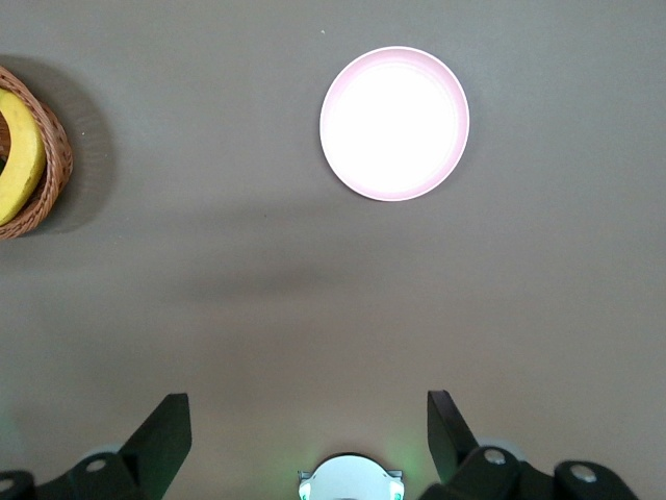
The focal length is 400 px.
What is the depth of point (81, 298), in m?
0.652
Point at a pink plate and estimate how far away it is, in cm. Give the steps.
Pixel: (393, 122)
Endpoints: (394, 47), (394, 200)
Apparent size = 200 - 47 = 153 px
Real size ≈ 19.7 cm
Depth = focal length * real size / apparent size = 400 * 19.7 / 153 = 51.5 cm
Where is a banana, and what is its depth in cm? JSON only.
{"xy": [26, 160], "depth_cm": 53.9}
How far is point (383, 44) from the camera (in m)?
0.528
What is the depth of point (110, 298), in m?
0.649
